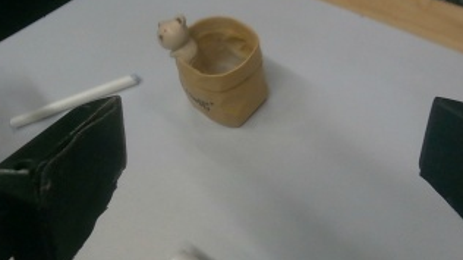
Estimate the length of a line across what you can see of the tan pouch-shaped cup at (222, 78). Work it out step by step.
Physical span: about 10.0 cm
Endpoints: (211, 19), (231, 126)
Apparent span = sqrt((231 - 211)^2 + (126 - 19)^2) = 109 px
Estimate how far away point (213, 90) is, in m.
0.26
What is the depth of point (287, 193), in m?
0.26
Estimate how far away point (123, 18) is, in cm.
45.7
